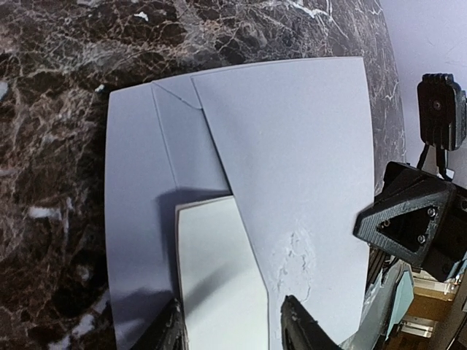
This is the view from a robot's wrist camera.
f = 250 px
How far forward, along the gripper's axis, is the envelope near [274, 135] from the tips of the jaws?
1.5 in.
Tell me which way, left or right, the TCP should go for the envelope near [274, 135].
From what I can see, right.
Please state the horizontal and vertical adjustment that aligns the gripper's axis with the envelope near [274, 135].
Go 0.7 in right and 2.4 in up.
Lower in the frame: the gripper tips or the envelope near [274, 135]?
In the frame, the gripper tips appear lower than the envelope near [274, 135].
